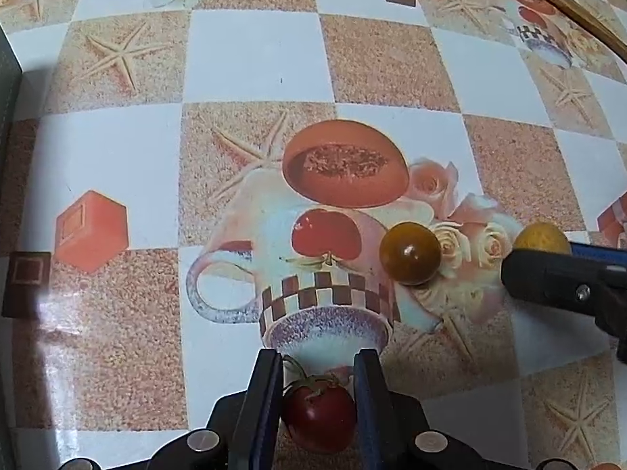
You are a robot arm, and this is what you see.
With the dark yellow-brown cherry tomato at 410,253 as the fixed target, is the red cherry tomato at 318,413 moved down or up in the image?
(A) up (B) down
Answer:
A
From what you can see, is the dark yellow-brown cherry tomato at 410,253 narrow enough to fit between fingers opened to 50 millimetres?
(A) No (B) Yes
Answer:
B
